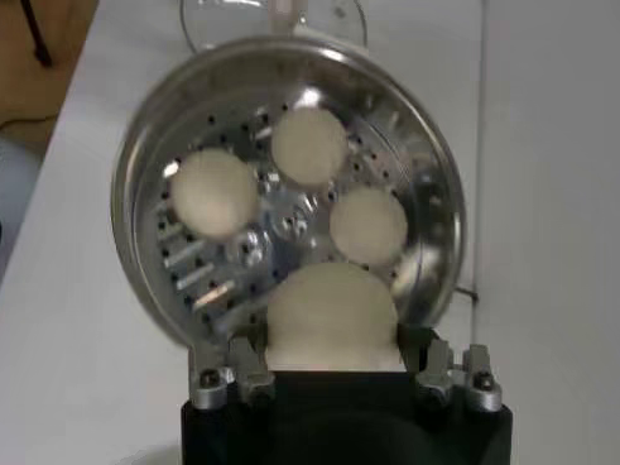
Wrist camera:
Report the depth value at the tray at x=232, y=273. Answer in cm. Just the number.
37.6
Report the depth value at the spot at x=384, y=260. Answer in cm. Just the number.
38.6
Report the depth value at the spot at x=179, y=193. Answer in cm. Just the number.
34.9
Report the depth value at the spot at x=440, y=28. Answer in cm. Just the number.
70.2
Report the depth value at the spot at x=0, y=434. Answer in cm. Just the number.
42.6
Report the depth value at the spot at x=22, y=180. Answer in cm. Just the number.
97.5
